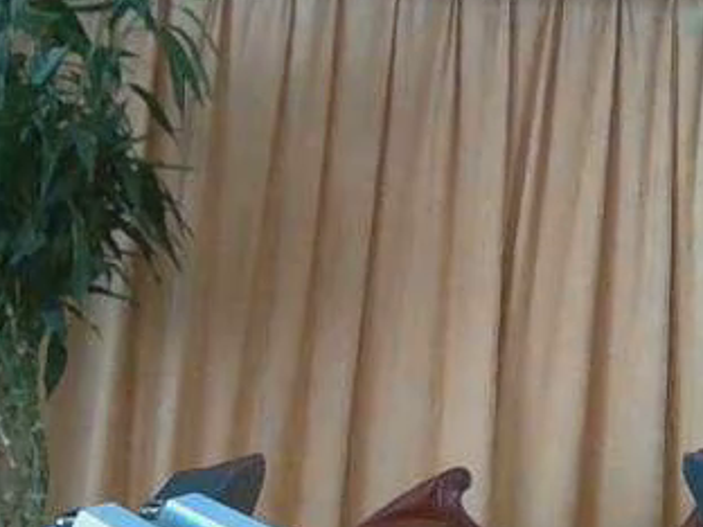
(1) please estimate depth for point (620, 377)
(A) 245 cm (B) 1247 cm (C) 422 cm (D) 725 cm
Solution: A
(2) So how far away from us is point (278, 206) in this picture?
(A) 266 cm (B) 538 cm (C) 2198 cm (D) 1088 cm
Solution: A
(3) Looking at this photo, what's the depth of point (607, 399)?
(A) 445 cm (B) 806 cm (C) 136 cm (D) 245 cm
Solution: D
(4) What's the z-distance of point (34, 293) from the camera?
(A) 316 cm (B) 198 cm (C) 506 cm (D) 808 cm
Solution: B
